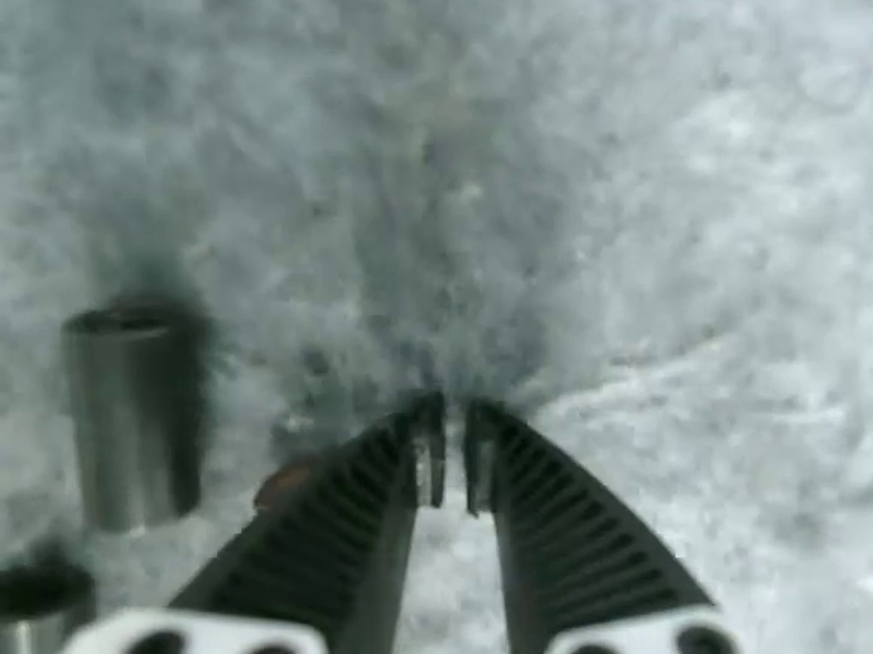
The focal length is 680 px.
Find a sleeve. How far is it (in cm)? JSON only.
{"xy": [133, 413], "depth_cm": 10.9}
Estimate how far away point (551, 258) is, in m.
0.114
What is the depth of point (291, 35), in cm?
10.3
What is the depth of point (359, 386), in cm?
12.0
